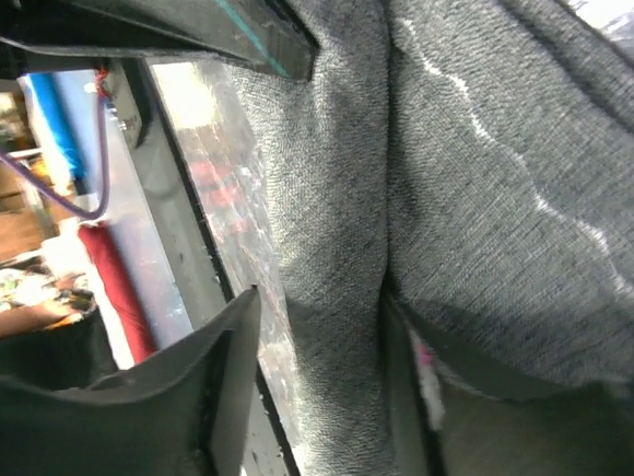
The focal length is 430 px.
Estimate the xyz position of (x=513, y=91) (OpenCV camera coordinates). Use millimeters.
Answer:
(44, -33, 94)

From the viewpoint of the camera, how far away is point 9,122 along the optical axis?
3.33 metres

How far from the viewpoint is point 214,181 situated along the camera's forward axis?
26.1 cm

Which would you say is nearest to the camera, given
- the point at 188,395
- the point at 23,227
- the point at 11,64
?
the point at 188,395

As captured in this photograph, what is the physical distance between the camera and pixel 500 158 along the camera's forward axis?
0.10 metres

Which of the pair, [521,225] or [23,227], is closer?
[521,225]

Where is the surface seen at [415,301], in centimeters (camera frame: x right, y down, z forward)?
(3.3, 2.1, 14.1)

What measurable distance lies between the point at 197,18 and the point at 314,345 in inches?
3.75

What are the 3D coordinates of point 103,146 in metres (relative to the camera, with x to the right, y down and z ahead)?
(-0.228, -0.098, 0.458)

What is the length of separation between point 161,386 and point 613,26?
0.332 ft

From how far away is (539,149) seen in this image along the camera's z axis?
93 mm

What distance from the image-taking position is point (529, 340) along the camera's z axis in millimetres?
109

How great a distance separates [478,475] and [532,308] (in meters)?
0.06

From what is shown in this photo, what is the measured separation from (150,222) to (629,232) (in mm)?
417

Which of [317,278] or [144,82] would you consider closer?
[317,278]

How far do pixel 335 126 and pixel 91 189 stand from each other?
2.409 ft

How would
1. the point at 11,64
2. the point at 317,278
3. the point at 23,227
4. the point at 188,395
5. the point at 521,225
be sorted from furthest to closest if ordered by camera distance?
the point at 23,227
the point at 11,64
the point at 317,278
the point at 521,225
the point at 188,395

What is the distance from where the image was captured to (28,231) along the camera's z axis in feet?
9.60

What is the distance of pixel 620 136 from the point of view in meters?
0.08

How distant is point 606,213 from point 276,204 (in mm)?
83

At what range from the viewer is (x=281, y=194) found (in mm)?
125

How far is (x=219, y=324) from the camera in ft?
0.36

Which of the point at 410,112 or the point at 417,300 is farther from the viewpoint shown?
the point at 417,300
